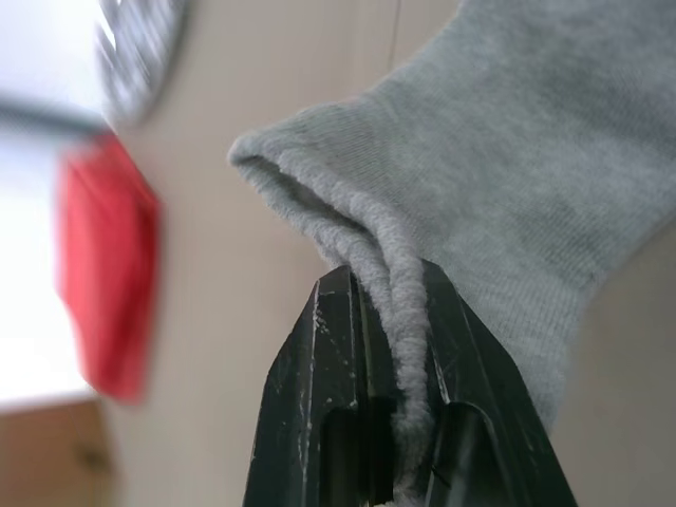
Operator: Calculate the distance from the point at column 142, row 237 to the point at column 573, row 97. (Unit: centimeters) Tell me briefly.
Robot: About 32.7 centimetres.
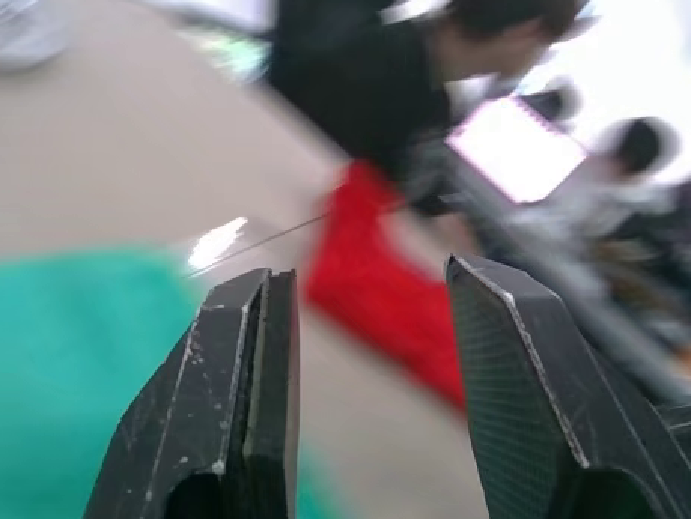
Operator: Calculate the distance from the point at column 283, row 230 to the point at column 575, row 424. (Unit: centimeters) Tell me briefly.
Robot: About 41.1 centimetres.
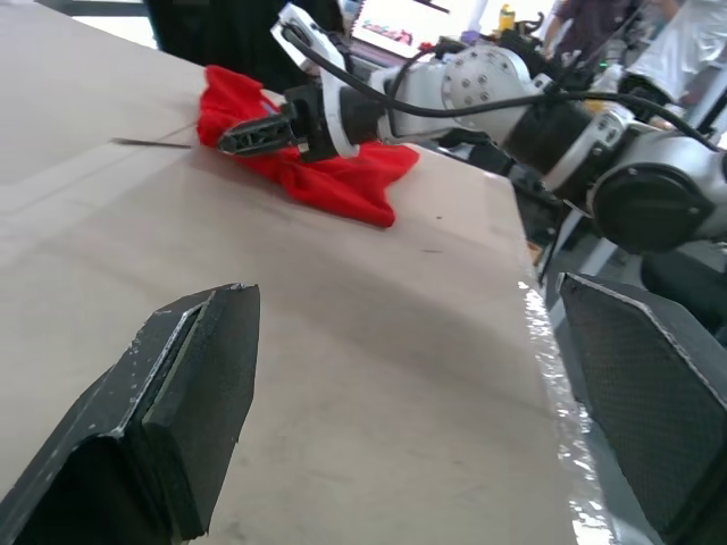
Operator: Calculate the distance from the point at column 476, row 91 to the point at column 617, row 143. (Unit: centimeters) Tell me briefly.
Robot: About 9.7 centimetres.
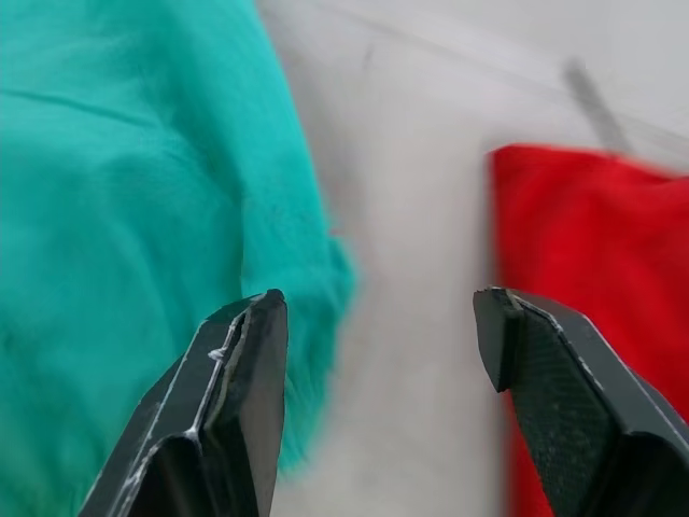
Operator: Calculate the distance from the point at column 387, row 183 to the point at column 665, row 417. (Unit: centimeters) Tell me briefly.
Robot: About 13.0 centimetres.
